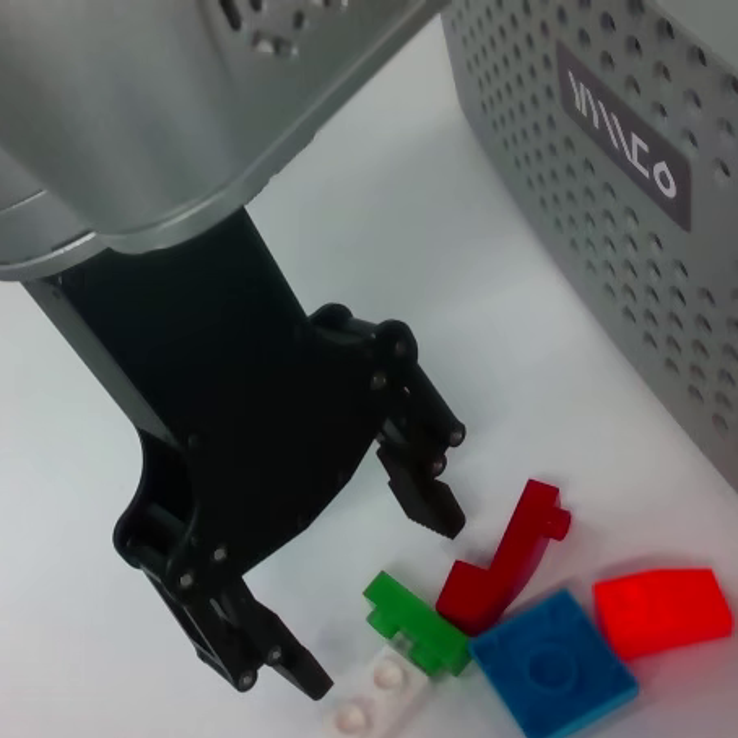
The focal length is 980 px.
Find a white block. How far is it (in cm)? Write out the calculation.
Location: (377, 698)
Endpoints: (342, 683), (400, 727)
Span in pixels = √((400 − 342)² + (727 − 683)²) = 73 px
Actual span ≈ 2.0 cm
Depth = focal length × actual span ÷ span in pixels = 980 × 2.0 ÷ 73 = 26.8 cm
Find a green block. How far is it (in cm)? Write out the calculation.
Location: (400, 613)
Endpoints: (365, 590), (463, 668)
Span in pixels = √((463 − 365)² + (668 − 590)²) = 125 px
Actual span ≈ 3.5 cm
Depth = focal length × actual span ÷ span in pixels = 980 × 3.5 ÷ 125 = 27.4 cm
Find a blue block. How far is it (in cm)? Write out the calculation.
Location: (560, 678)
Endpoints: (504, 701), (600, 637)
Span in pixels = √((600 − 504)² + (701 − 637)²) = 115 px
Actual span ≈ 3.0 cm
Depth = focal length × actual span ÷ span in pixels = 980 × 3.0 ÷ 115 = 25.6 cm
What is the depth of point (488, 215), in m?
0.363
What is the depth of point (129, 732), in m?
0.302
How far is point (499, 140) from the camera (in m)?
0.333
